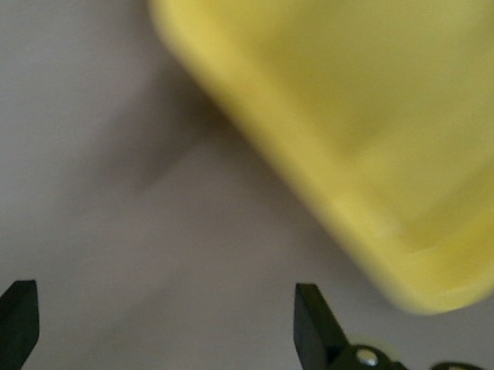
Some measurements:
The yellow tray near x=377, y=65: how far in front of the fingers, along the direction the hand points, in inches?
3.2in.
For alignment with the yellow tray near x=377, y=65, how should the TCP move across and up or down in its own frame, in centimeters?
Right 10.8cm and up 8.8cm.
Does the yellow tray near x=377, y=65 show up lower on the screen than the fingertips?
No.
